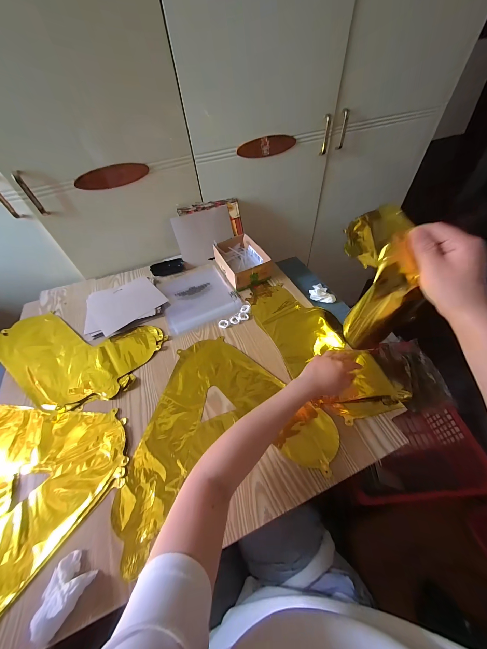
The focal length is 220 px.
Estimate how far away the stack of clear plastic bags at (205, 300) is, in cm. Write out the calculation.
Edge pixels: (167, 326), (243, 302)
True size ≈ 24.3 cm
Apparent size = √((243 - 167)² + (326 - 302)²) = 80 px
Distance = focal length × true size / apparent size = 220 × 24.3 / 80 = 66.8 cm
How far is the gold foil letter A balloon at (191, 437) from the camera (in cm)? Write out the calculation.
Edge pixels: (120, 564), (339, 437)
True size ≈ 52.2 cm
Apparent size = √((339 - 120)² + (564 - 437)²) = 253 px
Distance = focal length × true size / apparent size = 220 × 52.2 / 253 = 45.4 cm
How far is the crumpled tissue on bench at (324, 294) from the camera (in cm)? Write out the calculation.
Edge pixels: (309, 297), (336, 297)
True size ≈ 7.9 cm
Apparent size = 336 - 309 = 27 px
Distance = focal length × true size / apparent size = 220 × 7.9 / 27 = 64.4 cm
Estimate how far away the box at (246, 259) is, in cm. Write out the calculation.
Edge pixels: (228, 239), (248, 287)
True size ≈ 17.3 cm
Apparent size = √((248 - 228)² + (287 - 239)²) = 52 px
Distance = focal length × true size / apparent size = 220 × 17.3 / 52 = 73.2 cm
